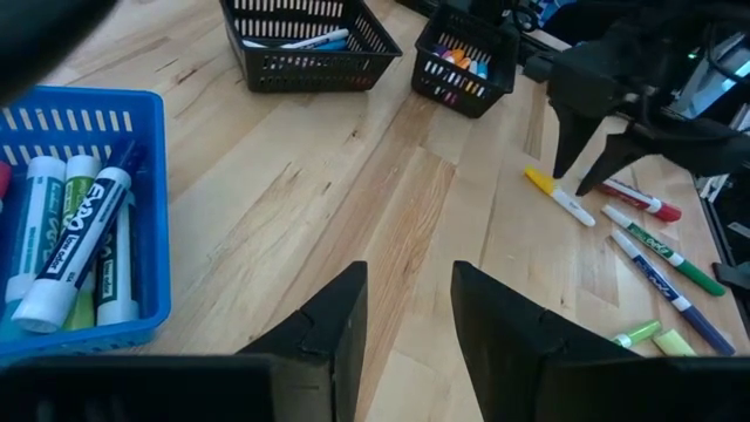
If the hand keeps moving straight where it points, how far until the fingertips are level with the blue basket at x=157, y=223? The blue basket at x=157, y=223 is 7.3 centimeters ahead.
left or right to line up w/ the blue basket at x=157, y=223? The answer is left.
